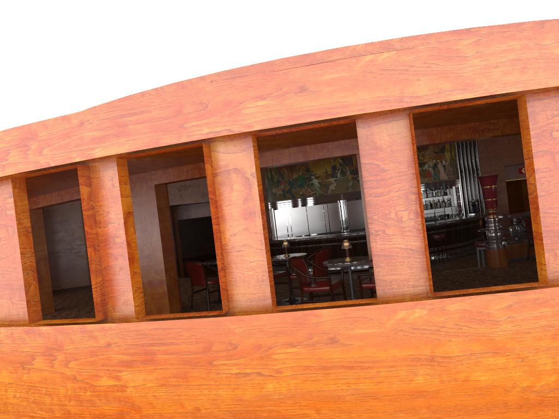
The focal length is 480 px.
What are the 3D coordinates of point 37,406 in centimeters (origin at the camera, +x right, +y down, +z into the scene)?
(-232, 182, 464)

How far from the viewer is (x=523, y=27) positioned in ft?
20.7

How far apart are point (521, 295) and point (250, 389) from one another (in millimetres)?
2211

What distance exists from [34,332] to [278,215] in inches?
460

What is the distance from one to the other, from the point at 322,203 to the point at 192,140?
40.0 ft

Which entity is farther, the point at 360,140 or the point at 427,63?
the point at 360,140

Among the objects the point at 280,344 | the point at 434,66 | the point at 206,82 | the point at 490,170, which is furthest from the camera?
the point at 490,170

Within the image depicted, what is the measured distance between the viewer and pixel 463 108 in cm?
505

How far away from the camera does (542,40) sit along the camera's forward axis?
3.55 meters

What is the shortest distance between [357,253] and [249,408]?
9381 mm

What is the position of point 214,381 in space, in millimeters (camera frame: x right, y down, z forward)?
(-540, 1370, 4008)

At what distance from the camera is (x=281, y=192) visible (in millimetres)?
15809

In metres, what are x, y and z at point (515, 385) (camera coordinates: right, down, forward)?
(1.75, 1.26, 3.59)

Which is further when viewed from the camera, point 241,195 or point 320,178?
point 320,178

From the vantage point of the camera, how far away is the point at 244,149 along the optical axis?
13.4ft

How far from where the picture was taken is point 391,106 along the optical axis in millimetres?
3661

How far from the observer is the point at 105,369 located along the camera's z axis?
4.32 meters

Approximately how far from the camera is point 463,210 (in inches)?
617

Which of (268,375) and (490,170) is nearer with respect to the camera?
(268,375)

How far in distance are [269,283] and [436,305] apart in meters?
1.30

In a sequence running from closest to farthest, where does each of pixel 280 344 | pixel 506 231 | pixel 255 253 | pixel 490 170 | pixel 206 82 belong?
1. pixel 280 344
2. pixel 255 253
3. pixel 206 82
4. pixel 506 231
5. pixel 490 170

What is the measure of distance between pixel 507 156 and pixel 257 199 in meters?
13.7

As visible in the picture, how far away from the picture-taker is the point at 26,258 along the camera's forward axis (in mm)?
4767
